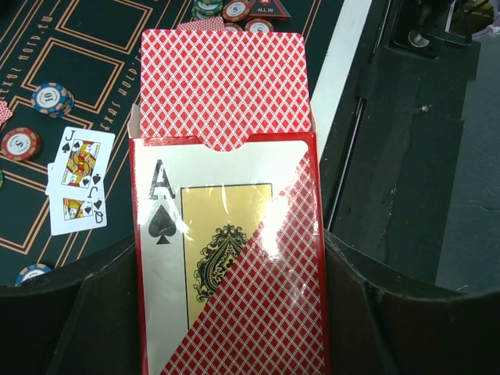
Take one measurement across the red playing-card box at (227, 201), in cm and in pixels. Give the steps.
Actual size: about 6.2 cm
Endpoints: (134, 207), (319, 197)
Apparent size = sqrt((319 - 134)^2 + (207 - 197)^2) = 185 px
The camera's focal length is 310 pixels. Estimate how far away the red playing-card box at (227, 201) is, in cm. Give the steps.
Depth = focal length * actual size / apparent size = 310 * 6.2 / 185 = 10.4 cm
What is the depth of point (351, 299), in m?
0.079
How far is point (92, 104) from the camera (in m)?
0.385
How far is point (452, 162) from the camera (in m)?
0.393
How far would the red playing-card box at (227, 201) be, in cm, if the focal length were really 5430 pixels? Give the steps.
Depth = focal length * actual size / apparent size = 5430 * 6.2 / 185 = 182.0 cm
